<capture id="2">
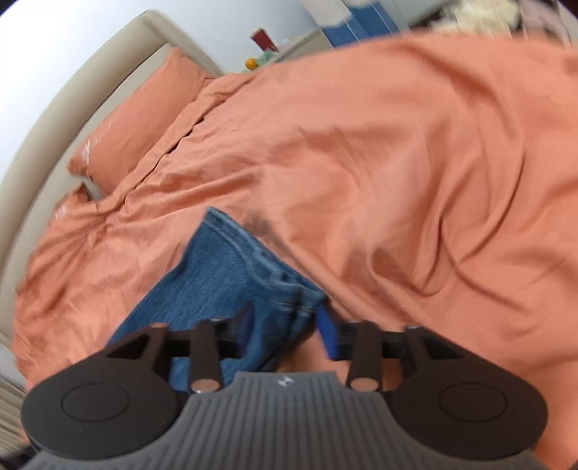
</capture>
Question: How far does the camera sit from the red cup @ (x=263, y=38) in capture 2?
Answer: 41.3 inches

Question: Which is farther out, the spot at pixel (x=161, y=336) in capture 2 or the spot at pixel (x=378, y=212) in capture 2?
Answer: The spot at pixel (x=378, y=212) in capture 2

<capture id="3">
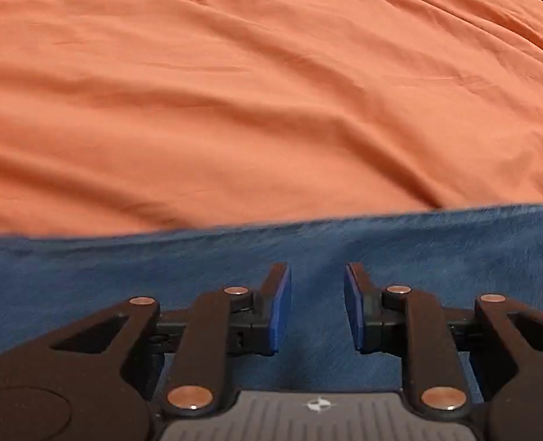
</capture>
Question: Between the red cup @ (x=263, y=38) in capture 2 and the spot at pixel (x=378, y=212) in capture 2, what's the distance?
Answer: 53.7 inches

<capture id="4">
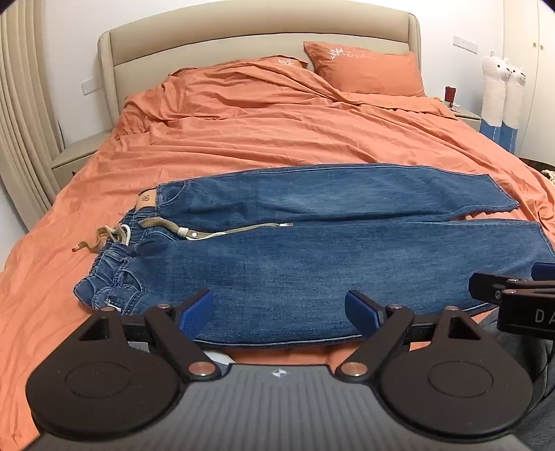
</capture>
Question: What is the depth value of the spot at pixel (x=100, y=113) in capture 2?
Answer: 33.8 inches

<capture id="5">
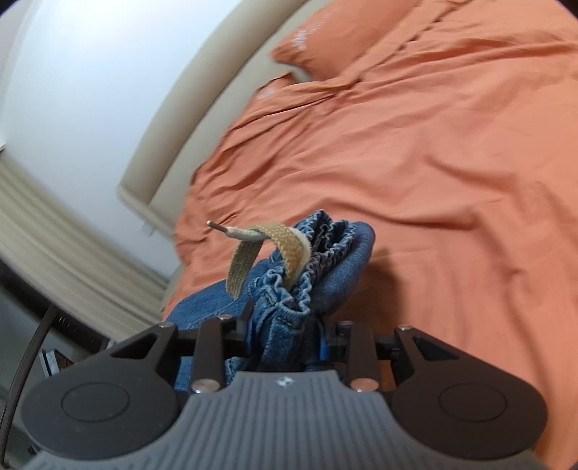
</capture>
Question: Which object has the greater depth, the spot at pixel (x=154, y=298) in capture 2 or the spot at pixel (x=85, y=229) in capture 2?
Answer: The spot at pixel (x=85, y=229) in capture 2

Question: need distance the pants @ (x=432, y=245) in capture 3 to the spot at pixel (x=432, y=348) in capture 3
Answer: 7.0 inches

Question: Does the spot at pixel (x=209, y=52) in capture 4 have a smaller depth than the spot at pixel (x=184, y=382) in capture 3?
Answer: No

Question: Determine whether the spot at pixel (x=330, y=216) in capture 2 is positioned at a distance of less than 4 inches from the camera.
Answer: No

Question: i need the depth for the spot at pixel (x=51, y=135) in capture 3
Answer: 10.8 inches

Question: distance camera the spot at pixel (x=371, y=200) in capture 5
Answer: 15.4 inches

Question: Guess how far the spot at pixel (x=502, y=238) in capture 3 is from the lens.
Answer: 9.7 inches

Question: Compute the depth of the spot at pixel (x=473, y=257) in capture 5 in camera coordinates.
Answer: 8.4 inches

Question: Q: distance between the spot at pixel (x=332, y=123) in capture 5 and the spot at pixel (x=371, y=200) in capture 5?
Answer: 14.5 inches

